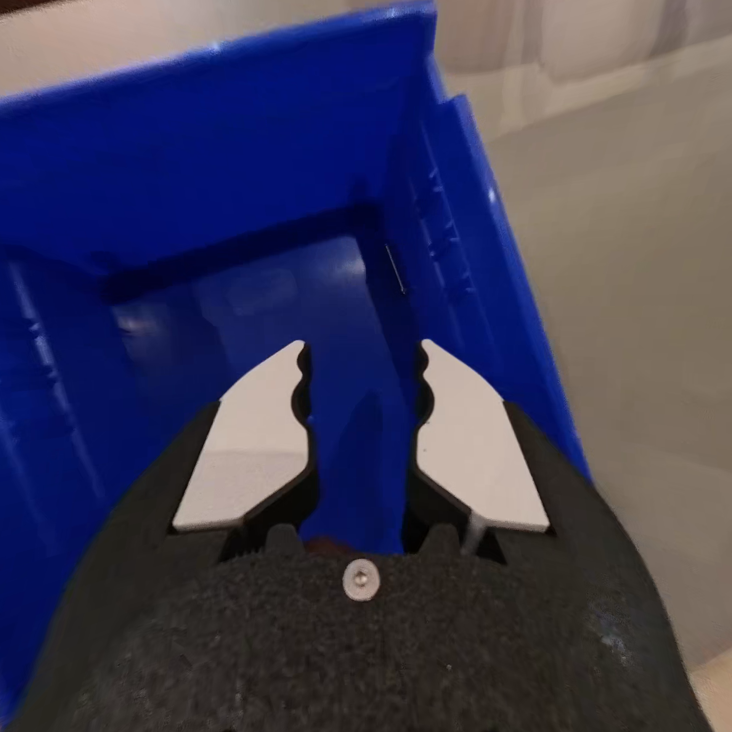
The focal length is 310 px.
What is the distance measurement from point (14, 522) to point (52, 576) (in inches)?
1.04

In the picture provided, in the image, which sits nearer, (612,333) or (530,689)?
(530,689)

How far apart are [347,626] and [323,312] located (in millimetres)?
181

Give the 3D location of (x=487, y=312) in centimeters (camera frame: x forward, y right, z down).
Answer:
(13.4, 5.3, -2.3)

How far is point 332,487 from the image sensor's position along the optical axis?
0.208 m

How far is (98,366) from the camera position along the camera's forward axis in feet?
0.566

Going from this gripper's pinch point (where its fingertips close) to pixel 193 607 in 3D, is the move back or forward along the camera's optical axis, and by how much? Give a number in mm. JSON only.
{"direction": "back", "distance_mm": 98}

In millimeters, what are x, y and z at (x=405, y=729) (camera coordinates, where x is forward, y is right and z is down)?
(36, 5, 43)

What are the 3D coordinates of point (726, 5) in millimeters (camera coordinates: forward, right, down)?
(230, 269, -270)

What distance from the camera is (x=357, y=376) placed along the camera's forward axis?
20.9cm

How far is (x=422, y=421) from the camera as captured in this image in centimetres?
10.6

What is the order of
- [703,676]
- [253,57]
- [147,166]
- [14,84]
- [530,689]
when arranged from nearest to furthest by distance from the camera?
[530,689]
[253,57]
[147,166]
[14,84]
[703,676]

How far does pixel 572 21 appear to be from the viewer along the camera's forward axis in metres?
0.220

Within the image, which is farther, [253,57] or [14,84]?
[14,84]

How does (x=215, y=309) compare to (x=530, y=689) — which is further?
(x=215, y=309)

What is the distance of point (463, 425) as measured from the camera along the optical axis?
0.083 meters

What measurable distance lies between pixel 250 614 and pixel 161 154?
0.166m

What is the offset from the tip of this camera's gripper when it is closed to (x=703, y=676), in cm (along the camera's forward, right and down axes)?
(9.2, 26.0, 24.7)

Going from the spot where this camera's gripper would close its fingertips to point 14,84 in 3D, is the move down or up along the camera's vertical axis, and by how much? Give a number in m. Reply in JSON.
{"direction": "up", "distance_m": 0.165}

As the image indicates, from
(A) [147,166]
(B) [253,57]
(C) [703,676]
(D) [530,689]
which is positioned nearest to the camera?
(D) [530,689]

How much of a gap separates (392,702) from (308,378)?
0.323 ft

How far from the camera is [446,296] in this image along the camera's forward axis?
0.161m

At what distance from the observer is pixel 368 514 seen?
8.31 inches

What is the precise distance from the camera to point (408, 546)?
0.213m

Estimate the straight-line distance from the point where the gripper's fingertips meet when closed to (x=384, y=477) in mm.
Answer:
111

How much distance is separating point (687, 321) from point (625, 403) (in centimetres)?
7.8

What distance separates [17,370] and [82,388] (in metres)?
0.028
